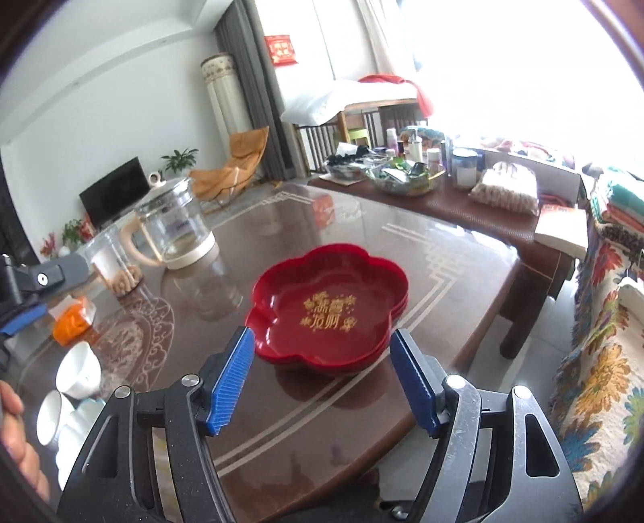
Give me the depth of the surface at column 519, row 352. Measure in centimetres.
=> Close to 60.0 cm.
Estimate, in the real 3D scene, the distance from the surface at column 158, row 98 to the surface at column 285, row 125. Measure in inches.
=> approx 63.9 in
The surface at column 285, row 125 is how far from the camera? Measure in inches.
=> About 88.4 in from the camera.
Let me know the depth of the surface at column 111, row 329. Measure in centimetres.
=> I'd say 38.0 cm.
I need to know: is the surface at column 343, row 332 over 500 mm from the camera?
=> No.
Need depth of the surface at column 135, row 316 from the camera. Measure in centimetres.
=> It's roughly 39.9 cm from the lens.
